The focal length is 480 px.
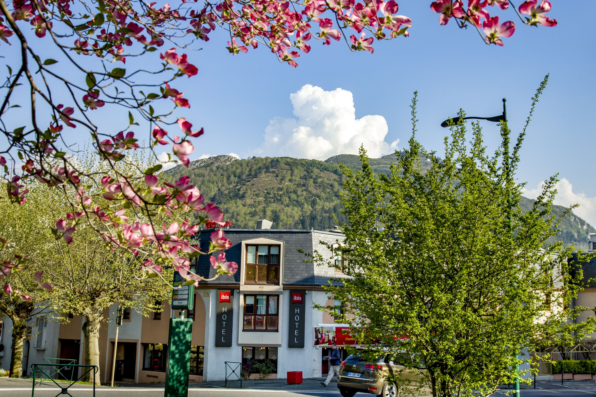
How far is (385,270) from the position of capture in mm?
9508

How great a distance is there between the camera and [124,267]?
21.2 meters

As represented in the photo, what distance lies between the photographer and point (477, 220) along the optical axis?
362 inches

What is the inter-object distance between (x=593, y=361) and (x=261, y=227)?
2261 centimetres

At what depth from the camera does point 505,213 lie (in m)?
9.70

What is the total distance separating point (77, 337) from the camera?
105 feet

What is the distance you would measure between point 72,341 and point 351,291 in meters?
30.0

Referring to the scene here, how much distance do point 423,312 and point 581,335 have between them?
290 cm

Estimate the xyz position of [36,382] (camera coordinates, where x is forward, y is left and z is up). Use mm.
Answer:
(16703, 9095, -6398)

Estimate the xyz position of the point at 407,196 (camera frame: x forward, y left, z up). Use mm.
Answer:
(10477, -2381, 35)

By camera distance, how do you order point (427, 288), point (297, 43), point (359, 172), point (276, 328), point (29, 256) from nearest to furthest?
point (297, 43) → point (427, 288) → point (359, 172) → point (29, 256) → point (276, 328)

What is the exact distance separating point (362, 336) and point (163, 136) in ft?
23.9

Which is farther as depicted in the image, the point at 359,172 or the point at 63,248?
the point at 63,248

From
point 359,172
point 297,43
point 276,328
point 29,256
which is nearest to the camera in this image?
point 297,43

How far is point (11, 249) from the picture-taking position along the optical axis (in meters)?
21.0

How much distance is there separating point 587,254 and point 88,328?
19.6 meters

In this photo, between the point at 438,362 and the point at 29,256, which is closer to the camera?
the point at 438,362

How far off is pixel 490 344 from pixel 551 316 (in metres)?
1.47

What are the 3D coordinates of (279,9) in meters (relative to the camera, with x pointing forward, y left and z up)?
(3.90, 0.15, 1.54)

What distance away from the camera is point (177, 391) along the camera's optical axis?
9.62 metres

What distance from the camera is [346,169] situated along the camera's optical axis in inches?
433

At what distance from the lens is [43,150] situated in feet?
10.5
